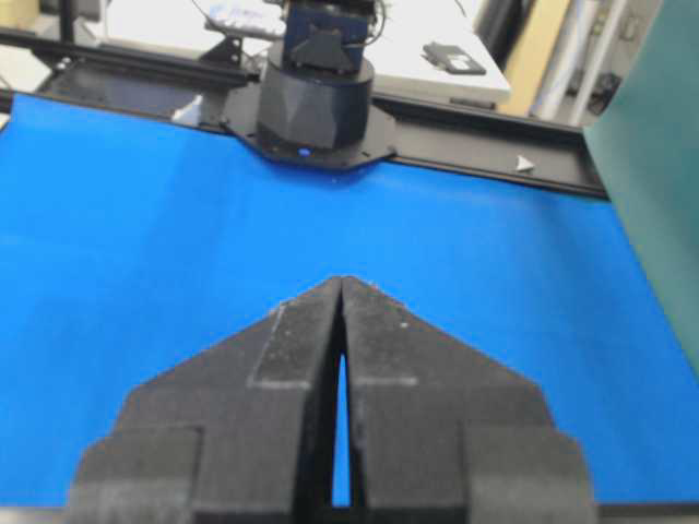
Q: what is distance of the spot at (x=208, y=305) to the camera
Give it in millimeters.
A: The camera is 560 mm from the spot at (x=208, y=305).
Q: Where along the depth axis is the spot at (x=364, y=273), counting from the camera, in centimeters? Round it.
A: 63 cm from the camera.
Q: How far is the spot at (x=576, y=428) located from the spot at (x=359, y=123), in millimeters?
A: The distance is about 714 mm.
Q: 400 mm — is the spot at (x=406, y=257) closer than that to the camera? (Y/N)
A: N
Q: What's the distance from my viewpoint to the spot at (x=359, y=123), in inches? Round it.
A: Depth: 30 in.
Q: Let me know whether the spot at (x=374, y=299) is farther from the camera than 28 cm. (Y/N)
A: N
